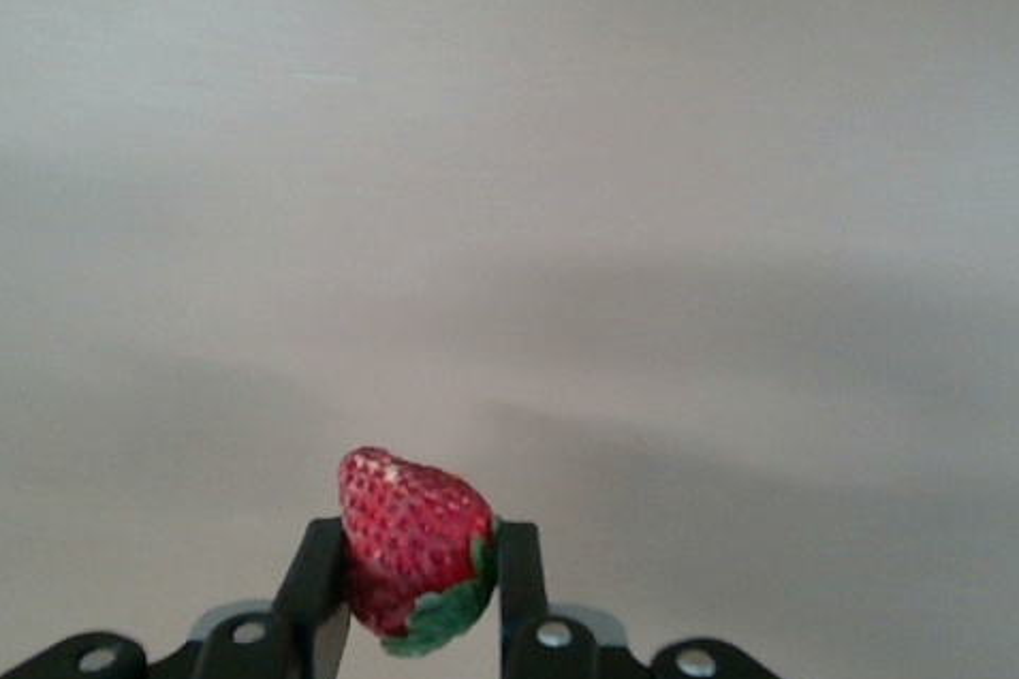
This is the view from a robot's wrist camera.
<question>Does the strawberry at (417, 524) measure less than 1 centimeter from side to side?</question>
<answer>No.</answer>
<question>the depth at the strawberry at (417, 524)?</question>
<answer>Somewhere near 14.7 centimeters.</answer>
